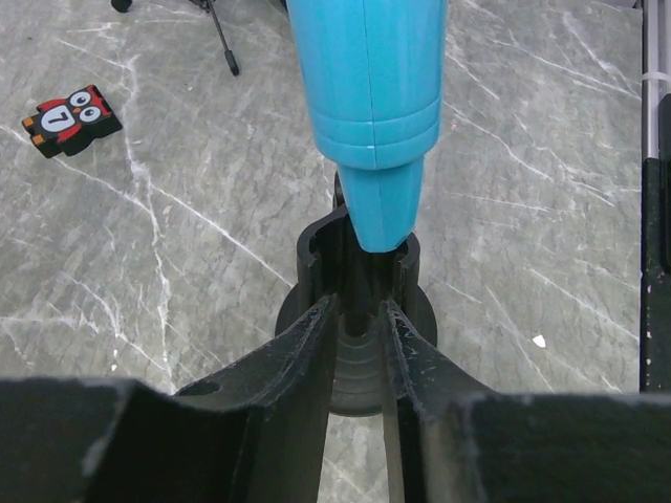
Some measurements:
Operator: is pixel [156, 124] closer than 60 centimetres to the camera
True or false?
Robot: True
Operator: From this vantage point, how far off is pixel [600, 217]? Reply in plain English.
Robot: 36.5 centimetres.
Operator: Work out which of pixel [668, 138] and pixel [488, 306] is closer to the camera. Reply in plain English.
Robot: The closer one is pixel [488, 306].
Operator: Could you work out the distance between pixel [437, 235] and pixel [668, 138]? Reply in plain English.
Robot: Approximately 24.0 centimetres.
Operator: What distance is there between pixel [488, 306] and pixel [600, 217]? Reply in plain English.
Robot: The distance is about 13.3 centimetres.
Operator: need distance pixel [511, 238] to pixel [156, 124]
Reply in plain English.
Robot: The distance is about 33.7 centimetres.
